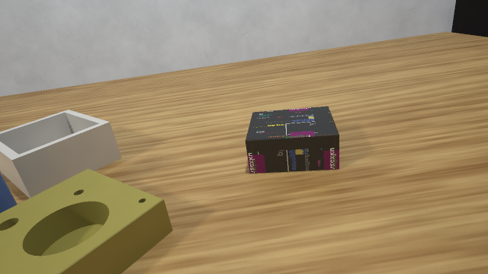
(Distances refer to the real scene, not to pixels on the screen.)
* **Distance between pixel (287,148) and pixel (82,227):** 6 inches
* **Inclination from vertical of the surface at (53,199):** 90°
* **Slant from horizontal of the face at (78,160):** 90°
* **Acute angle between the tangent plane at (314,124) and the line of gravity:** 90°
